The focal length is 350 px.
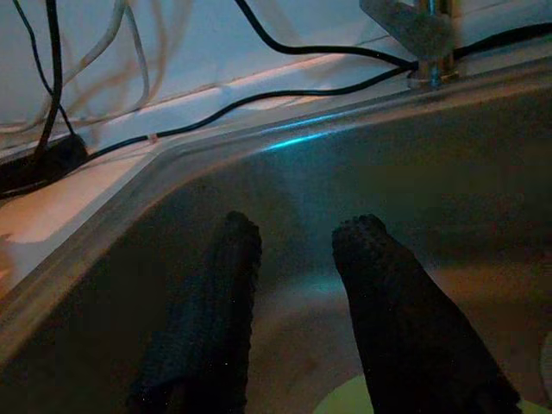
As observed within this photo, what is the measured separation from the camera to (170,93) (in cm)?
38.5

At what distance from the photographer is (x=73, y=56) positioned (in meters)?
0.378

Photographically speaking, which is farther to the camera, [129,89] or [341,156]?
[129,89]

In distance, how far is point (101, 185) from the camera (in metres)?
0.329

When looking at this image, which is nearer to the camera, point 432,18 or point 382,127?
point 432,18

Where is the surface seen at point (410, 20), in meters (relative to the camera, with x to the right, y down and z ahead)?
(0.092, -0.126, 0.230)

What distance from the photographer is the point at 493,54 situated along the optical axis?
28.2 cm

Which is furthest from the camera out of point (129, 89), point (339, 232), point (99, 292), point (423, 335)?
point (129, 89)

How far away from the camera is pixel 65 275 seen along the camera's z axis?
201mm

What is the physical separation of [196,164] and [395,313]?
0.262 m

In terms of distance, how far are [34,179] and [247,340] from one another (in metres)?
0.421

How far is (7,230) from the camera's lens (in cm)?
30.2

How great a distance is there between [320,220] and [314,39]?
176mm

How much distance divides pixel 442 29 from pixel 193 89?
0.829ft

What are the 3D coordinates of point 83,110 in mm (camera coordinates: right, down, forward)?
(-236, -115, 417)

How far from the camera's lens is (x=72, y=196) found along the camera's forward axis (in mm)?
326

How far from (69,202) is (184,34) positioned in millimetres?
202

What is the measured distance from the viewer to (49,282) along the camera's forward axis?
197mm

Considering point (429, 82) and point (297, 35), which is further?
point (297, 35)

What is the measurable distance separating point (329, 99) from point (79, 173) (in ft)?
0.935

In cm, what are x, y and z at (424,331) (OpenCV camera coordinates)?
(2.7, 2.3, 6.1)

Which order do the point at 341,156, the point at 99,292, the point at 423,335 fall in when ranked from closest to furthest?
the point at 423,335, the point at 99,292, the point at 341,156

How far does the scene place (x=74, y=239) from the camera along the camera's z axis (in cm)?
23.6
